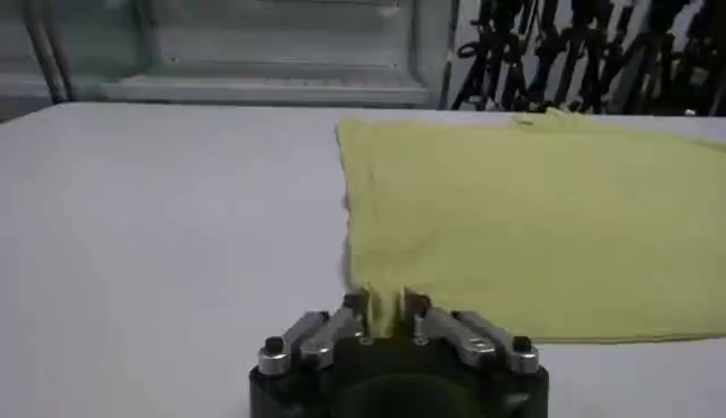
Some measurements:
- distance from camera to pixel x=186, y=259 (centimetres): 22
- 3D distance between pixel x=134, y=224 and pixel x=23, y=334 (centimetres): 9
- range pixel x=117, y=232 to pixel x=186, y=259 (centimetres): 6
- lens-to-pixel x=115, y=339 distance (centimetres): 17
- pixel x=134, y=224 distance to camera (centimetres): 25
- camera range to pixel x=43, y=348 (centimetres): 17
